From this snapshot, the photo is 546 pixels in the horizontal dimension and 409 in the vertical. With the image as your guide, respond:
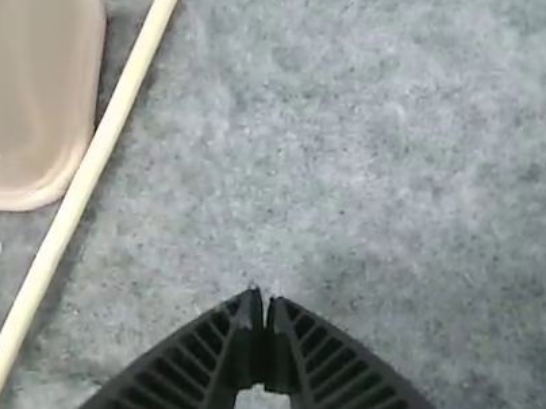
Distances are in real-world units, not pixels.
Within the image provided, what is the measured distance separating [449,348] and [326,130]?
6.2cm

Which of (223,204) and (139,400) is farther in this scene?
(223,204)

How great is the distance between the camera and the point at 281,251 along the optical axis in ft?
0.500

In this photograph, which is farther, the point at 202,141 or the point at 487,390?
the point at 202,141

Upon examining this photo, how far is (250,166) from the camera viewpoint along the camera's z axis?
160 mm

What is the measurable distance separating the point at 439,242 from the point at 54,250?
10.0 cm

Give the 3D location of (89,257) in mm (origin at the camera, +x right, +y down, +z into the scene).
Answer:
(-48, 14, 164)

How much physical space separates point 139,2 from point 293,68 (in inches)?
2.07

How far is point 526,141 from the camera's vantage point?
145 millimetres

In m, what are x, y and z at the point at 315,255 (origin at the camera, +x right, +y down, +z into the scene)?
(0.011, 0.013, 0.150)

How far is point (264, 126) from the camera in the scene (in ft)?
0.533

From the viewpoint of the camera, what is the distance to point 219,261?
0.510 feet

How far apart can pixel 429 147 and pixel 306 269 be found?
4.3 cm

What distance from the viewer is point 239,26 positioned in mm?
172

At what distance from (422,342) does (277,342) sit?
40mm

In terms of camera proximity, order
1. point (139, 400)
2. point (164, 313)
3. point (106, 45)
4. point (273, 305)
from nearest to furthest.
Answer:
point (139, 400), point (273, 305), point (164, 313), point (106, 45)

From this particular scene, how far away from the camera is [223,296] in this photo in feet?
0.501

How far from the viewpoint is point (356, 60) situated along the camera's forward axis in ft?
0.530

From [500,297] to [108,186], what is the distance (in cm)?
10.5

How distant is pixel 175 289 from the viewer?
0.156m

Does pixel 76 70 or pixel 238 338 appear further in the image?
pixel 76 70

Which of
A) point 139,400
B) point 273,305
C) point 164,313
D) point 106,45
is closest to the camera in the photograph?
point 139,400

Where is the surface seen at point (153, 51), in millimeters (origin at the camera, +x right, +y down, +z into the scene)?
(-34, -43, 176)
